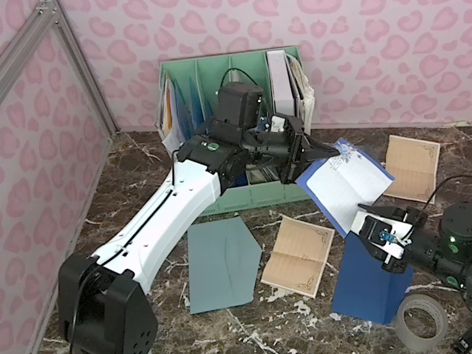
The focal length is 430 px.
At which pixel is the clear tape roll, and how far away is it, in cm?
(420, 322), 87.9 cm
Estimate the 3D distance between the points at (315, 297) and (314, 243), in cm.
13.4
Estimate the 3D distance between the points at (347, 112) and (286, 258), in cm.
48.7
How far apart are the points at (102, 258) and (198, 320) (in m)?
0.469
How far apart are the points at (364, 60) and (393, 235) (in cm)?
65.3
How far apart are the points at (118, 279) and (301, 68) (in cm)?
66.8
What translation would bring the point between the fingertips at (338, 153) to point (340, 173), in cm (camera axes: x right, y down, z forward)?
0.2, 3.4, -1.7
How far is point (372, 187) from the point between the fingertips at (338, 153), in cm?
8.4
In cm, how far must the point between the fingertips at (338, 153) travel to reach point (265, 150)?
14.1
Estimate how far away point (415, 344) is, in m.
0.848
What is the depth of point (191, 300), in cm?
91.4
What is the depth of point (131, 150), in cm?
119.2
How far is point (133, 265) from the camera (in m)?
0.469
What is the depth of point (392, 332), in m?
0.866
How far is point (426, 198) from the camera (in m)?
1.075
